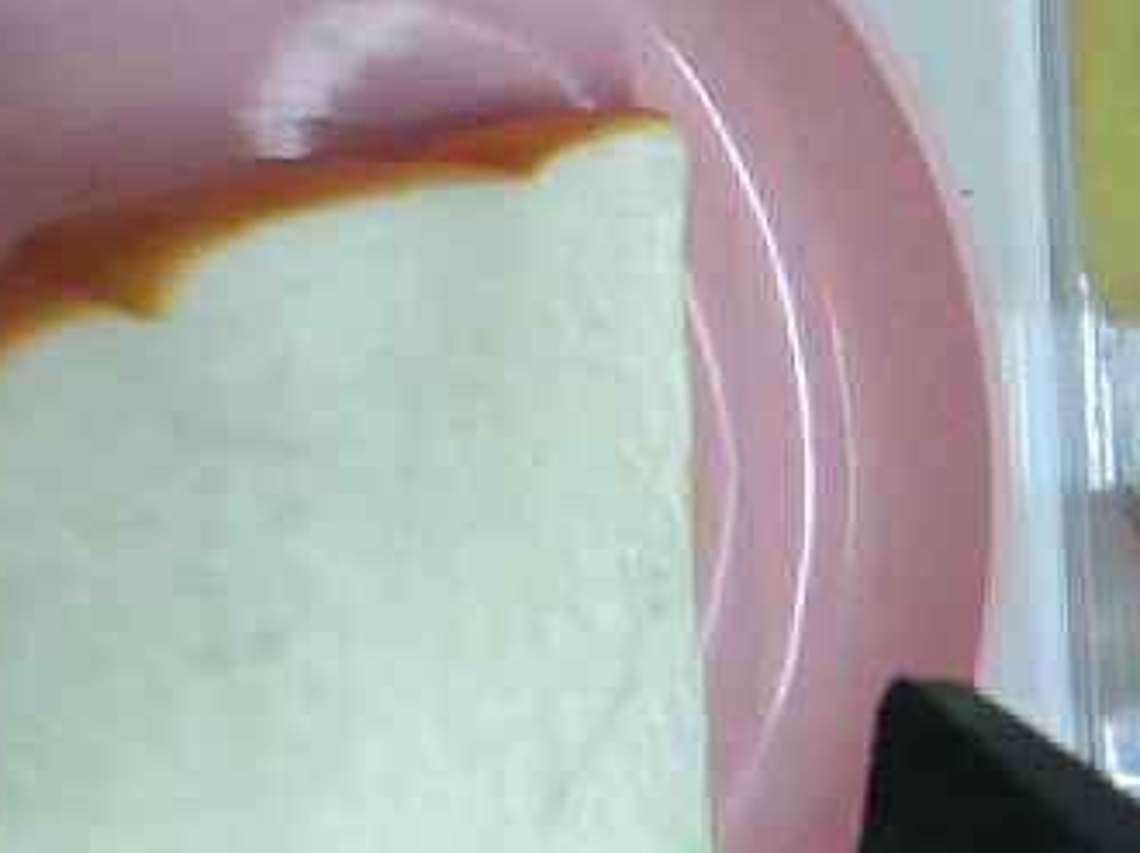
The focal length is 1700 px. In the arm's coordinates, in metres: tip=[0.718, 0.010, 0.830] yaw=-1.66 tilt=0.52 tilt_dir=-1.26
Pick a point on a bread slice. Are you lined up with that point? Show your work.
Bread slice: at (219, 612)
Going straight down, the gripper lands at: (92, 621)
Offset right in the picture ~ 0.014 m
Offset up in the picture ~ -0.001 m
Picture right, in the arm's axes = (cos(yaw), sin(yaw)) = (cos(-1.66), sin(-1.66)) = (-0.089, -0.996)
Picture up, in the arm's axes = (-sin(yaw), cos(yaw)) = (0.996, -0.089)
Move = offset right * picture right + offset up * picture up = 0.014 * (-0.089, -0.996) + (-0.001) * (0.996, -0.089) = (-0.002, -0.014) m
New position = tip + move = (0.718, 0.010) + (-0.002, -0.014) = (0.716, -0.004) m
Distance to move = sqrt((-0.002)**2 + (-0.014)**2) = 0.014 m
Lined up (within 0.02 m)? 0.014 < 0.02, so yes
